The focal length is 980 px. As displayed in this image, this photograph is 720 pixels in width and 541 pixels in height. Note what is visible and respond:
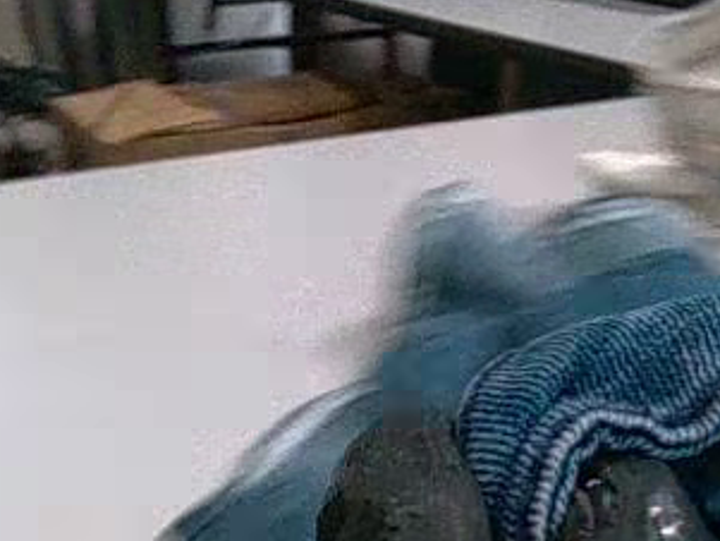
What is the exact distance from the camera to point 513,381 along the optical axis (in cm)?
8.8

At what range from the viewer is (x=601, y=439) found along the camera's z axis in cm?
7.8

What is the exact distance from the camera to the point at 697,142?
471 mm

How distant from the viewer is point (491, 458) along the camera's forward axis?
0.080 m

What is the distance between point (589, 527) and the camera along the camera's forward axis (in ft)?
0.229

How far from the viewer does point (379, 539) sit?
0.068 meters

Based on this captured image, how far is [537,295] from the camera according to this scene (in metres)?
0.296
